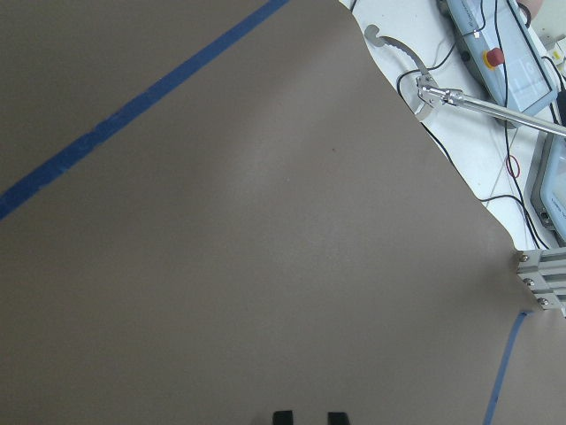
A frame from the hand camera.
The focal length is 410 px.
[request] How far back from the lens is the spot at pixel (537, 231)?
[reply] The estimated depth of the spot at pixel (537, 231) from the camera is 0.705 meters.
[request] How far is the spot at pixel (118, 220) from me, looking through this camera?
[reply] The camera's distance to the spot at pixel (118, 220) comes out to 0.237 meters.
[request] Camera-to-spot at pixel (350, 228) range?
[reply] The range from the camera to the spot at pixel (350, 228) is 0.335 meters.
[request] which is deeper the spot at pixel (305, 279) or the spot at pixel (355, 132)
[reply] Of the spot at pixel (305, 279) and the spot at pixel (355, 132), the one farther from the camera is the spot at pixel (355, 132).
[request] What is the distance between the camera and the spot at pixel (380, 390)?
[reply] Looking through the camera, the spot at pixel (380, 390) is about 0.315 meters away.
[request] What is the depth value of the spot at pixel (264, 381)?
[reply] The distance from the camera to the spot at pixel (264, 381) is 0.265 meters.
